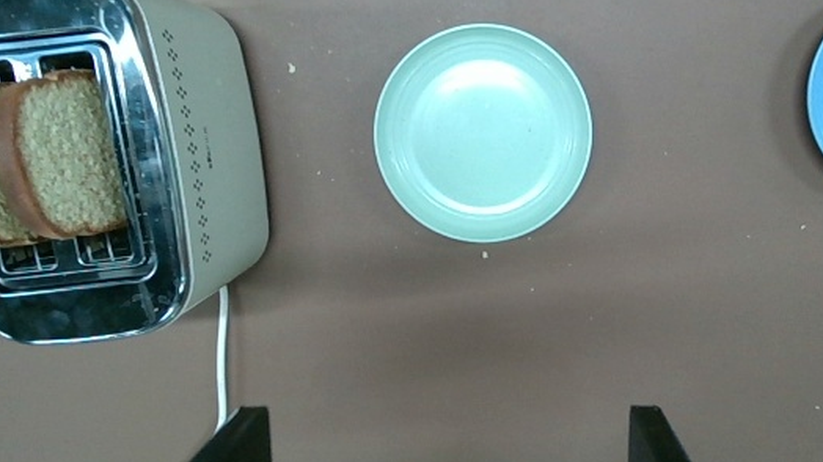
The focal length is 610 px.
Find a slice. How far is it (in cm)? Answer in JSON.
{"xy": [57, 170], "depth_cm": 37.6}
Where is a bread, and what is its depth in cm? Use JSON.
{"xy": [2, 228], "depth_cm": 39.2}
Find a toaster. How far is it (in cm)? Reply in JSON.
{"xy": [165, 60], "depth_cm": 41.2}
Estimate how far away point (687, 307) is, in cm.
60.7
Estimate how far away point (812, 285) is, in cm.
60.5
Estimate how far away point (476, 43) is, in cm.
55.2
